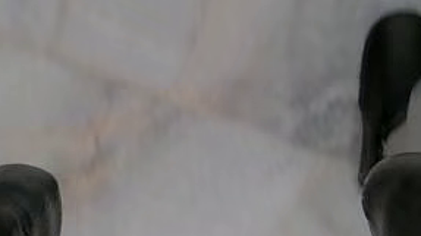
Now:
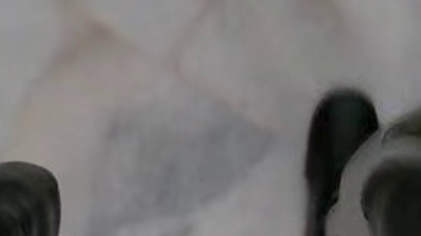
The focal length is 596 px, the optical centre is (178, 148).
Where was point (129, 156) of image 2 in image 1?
[326, 5]
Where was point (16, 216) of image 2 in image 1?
on the gripper
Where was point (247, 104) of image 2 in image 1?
out of view
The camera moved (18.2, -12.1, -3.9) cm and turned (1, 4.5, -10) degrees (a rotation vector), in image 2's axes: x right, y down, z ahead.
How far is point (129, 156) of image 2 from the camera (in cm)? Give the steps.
Same point in image 1: (326, 5)
Lens distortion: small
With the camera's turn undone = (326, 5) rotated by (-1, -4.5, 10) degrees = (298, 42)
Parallax in x = 298 - 129 = 169 px
Pixels from centre = 298 - 178 = 120 px
Depth = (focal length · move right - pixels from centre · move ahead) / parallax = (596 · 18.2 - 120 · (-3.9)) / 169 = (10847.2 - (-468)) / 169 = 11315.2 / 169 = 67.0 cm
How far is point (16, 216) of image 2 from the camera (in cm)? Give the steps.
Same point in image 1: it moves with the camera, so can't triangulate
Estimated depth ≈ 7.7 cm
